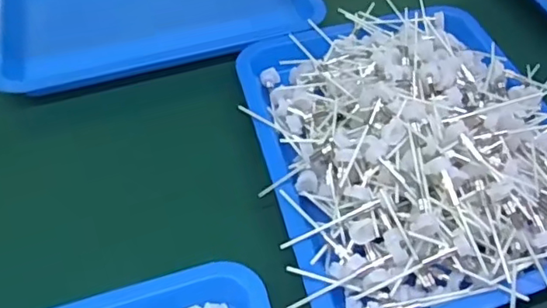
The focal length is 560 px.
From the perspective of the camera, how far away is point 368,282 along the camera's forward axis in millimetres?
399

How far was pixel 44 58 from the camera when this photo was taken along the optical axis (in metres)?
0.64

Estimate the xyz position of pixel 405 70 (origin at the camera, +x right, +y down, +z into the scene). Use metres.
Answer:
(0.115, -0.073, 0.473)

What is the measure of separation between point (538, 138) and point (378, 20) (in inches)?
8.68

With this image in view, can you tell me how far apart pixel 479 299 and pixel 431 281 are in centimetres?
3.5

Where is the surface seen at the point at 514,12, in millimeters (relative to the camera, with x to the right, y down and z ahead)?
(317, -185, 683)

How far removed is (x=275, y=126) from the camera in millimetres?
504

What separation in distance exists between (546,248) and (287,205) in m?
0.20

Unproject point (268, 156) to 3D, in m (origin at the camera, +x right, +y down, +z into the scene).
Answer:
(-0.001, 0.001, 0.485)

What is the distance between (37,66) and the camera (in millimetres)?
627

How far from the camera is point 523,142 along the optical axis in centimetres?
43.0

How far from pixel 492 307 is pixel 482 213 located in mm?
65

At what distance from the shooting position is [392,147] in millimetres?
417

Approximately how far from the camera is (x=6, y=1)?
66.9 centimetres

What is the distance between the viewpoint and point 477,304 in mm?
384

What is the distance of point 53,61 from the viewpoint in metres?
0.64

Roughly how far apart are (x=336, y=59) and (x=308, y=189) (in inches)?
6.03

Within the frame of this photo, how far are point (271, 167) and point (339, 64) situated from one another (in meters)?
0.12
